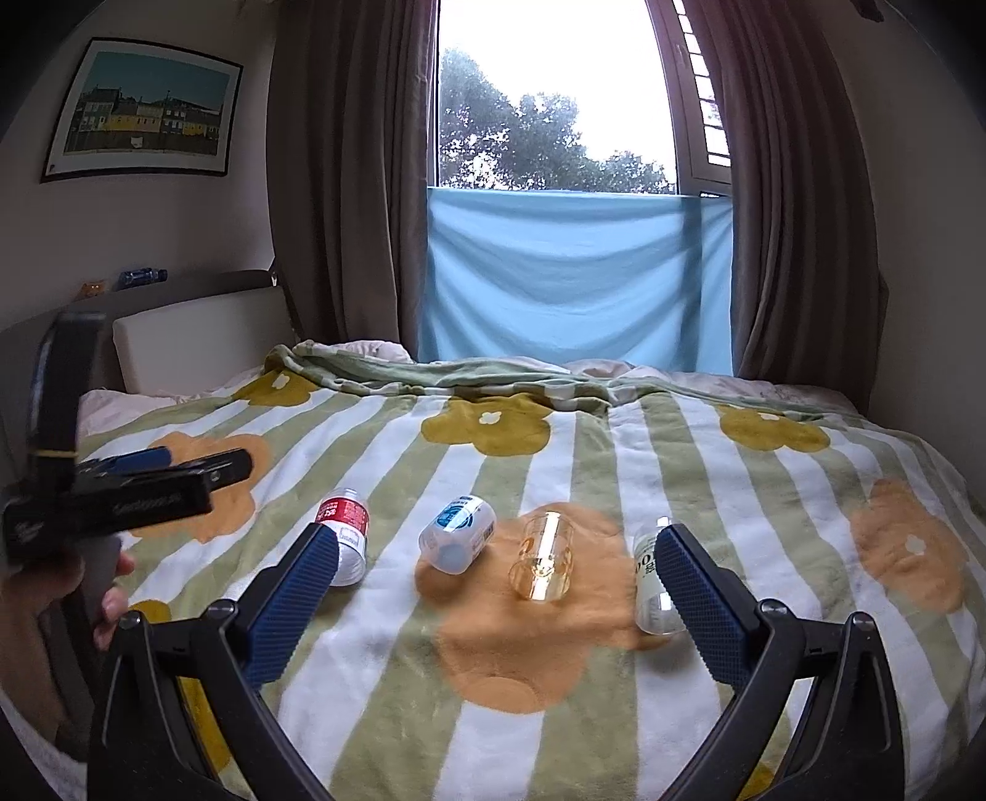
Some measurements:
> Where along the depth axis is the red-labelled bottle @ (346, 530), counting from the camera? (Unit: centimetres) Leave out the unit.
35.9
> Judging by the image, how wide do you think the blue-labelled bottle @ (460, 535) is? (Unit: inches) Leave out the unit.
2.4
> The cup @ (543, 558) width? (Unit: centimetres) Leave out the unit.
5.4
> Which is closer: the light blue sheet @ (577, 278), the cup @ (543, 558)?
cup
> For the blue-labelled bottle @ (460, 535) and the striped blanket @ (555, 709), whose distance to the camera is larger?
blue-labelled bottle
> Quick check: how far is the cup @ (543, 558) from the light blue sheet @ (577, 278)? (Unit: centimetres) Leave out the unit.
103.2
